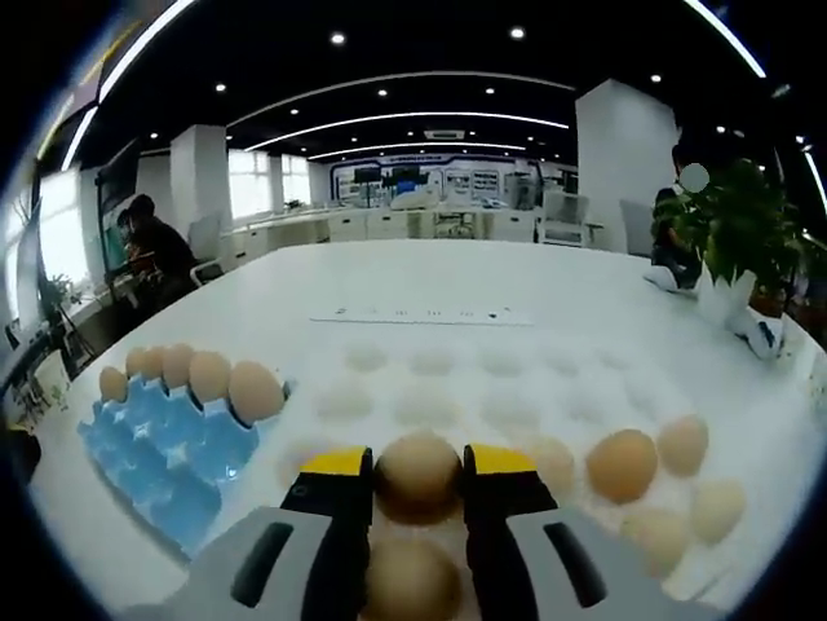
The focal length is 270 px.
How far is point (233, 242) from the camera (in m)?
2.667
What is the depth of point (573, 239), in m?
2.309
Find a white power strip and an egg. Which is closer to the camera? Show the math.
White power strip: pixel (504, 316), depth ≈ 34.0 cm
Egg: pixel (256, 393), depth ≈ 15.2 cm
Compare the depths: 15.2 < 34.0
Answer: egg
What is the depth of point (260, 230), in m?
2.535
